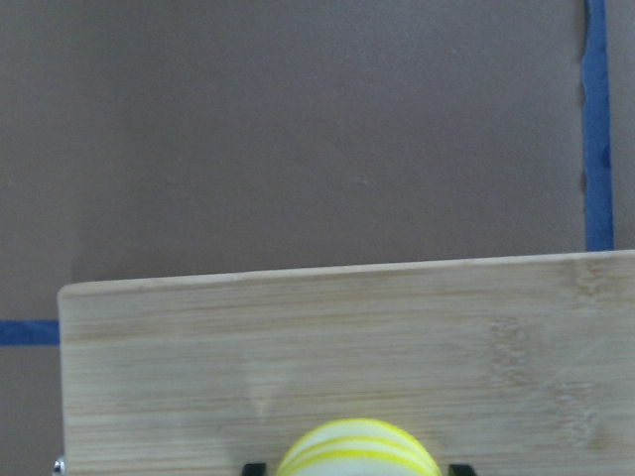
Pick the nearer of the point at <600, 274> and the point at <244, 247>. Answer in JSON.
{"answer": "point at <600, 274>"}
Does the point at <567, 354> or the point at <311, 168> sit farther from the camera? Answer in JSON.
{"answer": "point at <311, 168>"}
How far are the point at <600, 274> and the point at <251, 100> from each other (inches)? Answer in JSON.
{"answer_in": 5.7}
